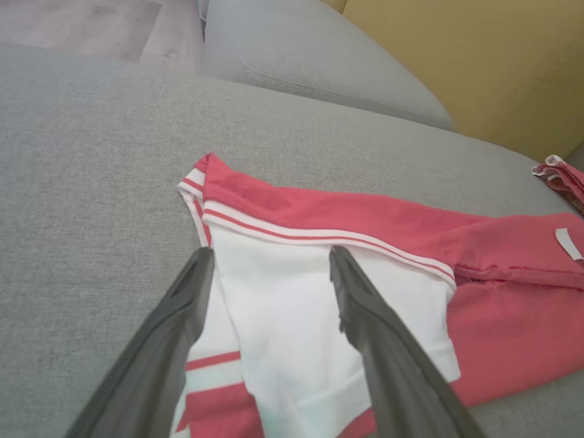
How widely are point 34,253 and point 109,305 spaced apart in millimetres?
50

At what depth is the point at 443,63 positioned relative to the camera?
860 millimetres

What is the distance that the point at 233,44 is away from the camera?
0.63 metres

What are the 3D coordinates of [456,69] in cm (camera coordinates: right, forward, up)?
(43.2, 81.7, 39.4)

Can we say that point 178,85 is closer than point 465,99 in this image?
Yes

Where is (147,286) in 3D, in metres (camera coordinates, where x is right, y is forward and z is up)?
(-0.077, 0.151, -0.036)

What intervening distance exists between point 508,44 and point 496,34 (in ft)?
0.17

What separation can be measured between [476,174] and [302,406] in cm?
36.8

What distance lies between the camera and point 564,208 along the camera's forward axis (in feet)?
1.40

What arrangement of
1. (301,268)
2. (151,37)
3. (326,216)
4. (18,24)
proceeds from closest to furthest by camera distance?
(301,268)
(326,216)
(18,24)
(151,37)

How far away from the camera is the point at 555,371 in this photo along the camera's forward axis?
0.20 metres

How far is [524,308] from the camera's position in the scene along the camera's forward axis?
23.0 cm

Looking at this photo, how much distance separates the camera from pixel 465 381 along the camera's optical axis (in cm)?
17.4

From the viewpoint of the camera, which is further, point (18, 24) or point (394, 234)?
point (18, 24)

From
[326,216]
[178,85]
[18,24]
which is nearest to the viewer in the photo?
[326,216]

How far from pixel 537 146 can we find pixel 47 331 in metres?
0.98

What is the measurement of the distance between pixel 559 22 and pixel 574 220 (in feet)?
1.72

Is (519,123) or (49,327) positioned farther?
(519,123)

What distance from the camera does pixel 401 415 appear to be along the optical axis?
5.9 centimetres

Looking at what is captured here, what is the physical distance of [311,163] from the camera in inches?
10.80

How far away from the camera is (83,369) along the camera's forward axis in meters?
0.12

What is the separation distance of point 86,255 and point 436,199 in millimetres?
295

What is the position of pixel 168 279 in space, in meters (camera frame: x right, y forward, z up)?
(-0.068, 0.157, -0.033)
